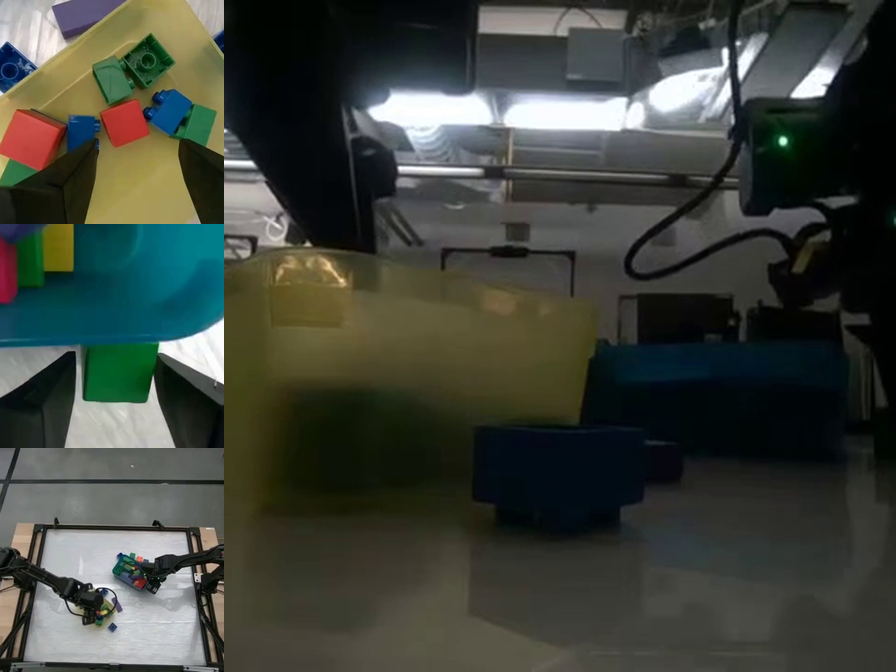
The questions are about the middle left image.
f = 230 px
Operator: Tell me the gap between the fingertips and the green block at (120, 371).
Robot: 1.2 centimetres.
